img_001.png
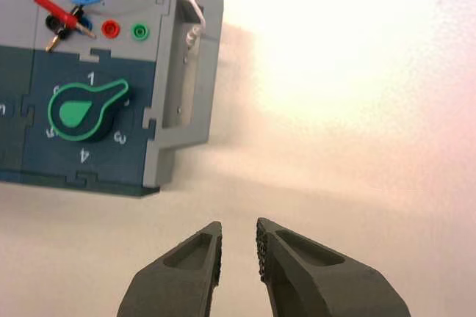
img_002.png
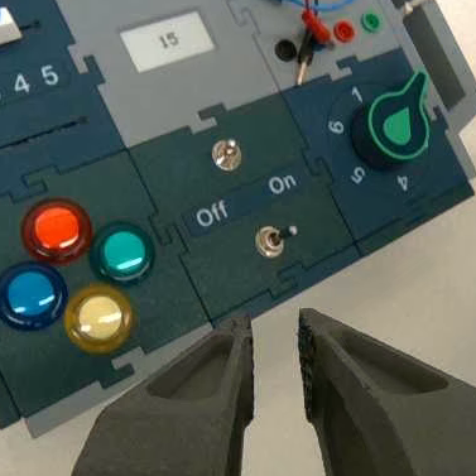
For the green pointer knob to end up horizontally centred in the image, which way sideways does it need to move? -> left
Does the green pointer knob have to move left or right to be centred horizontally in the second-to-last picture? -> right
